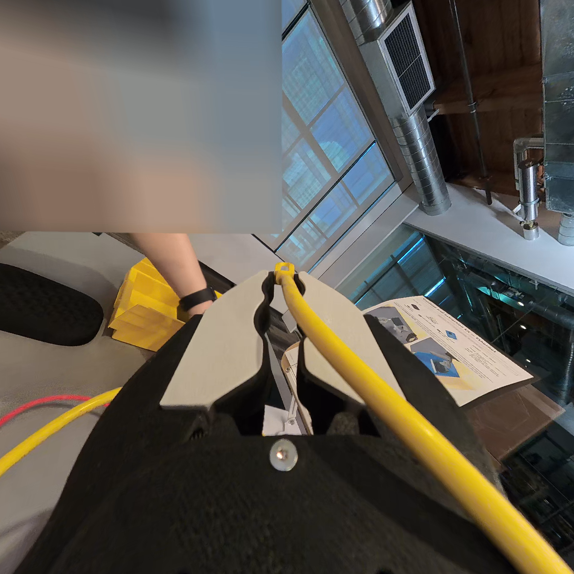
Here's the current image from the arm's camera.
Along the optical axis, the spot at 563,374 lies beyond the spot at 158,294 by 3.99 m.
The spot at 479,40 is at a depth of 2.10 m.
The estimated distance from the spot at 477,391 to the spot at 158,294 is 0.73 m.
